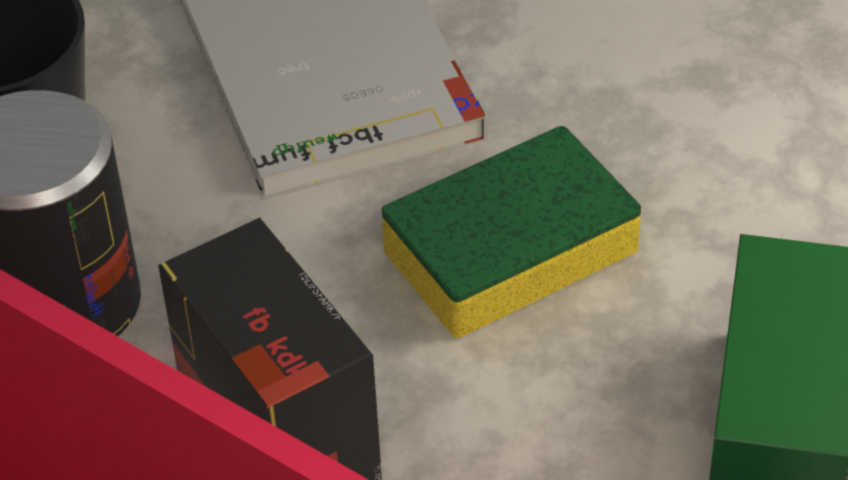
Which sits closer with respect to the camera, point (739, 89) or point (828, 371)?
point (828, 371)

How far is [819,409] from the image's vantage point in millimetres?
848

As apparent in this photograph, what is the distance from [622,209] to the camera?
0.980m

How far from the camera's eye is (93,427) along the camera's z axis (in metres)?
0.721

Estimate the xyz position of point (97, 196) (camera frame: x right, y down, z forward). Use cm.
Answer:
(-14.2, -1.9, 90.8)

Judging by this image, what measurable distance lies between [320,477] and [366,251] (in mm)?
370

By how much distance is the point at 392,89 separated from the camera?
3.491 ft

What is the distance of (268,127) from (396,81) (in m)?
0.072

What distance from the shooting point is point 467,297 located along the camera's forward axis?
0.951 m

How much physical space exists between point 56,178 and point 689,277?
0.304 meters

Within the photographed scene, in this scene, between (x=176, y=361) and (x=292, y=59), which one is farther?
(x=292, y=59)

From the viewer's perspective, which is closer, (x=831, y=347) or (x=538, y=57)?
(x=831, y=347)

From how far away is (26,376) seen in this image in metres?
0.728

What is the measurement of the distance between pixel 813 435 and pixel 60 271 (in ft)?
1.098

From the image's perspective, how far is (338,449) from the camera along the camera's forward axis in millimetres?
869

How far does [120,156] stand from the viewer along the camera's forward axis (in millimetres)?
1060

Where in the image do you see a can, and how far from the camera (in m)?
(65, 207), 0.896 m

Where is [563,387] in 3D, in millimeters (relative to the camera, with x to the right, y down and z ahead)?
(64, 67, 949)
